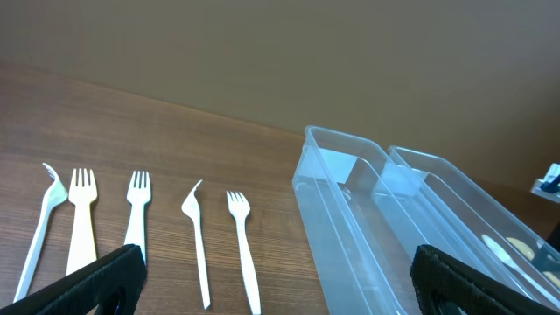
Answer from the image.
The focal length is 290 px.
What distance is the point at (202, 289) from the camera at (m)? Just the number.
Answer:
0.265
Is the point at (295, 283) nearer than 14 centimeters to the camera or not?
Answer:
Nope.
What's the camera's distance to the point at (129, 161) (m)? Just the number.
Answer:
0.389
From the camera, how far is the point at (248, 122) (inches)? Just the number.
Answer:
24.6
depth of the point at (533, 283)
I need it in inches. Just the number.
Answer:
13.8
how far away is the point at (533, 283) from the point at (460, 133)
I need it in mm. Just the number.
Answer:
437
